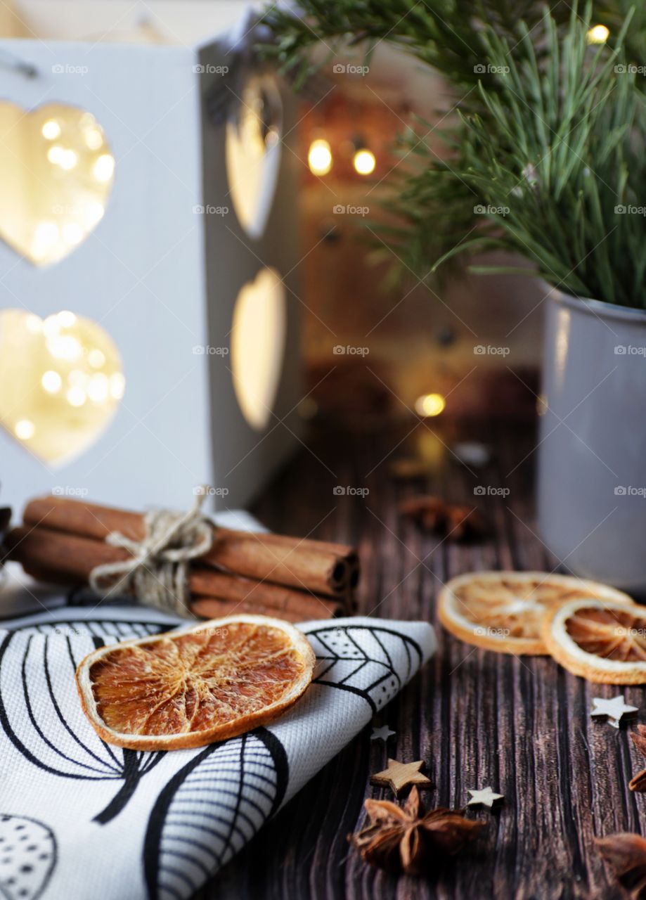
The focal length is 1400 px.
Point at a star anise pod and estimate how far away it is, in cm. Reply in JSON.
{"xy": [411, 835], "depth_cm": 27.7}
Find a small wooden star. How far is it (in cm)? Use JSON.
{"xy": [401, 776], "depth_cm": 29.8}
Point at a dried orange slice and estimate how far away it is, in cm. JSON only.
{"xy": [195, 682], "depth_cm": 30.4}
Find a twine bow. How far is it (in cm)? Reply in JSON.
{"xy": [157, 558], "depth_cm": 35.0}
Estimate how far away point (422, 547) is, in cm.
40.2
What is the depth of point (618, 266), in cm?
35.4
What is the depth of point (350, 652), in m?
0.32
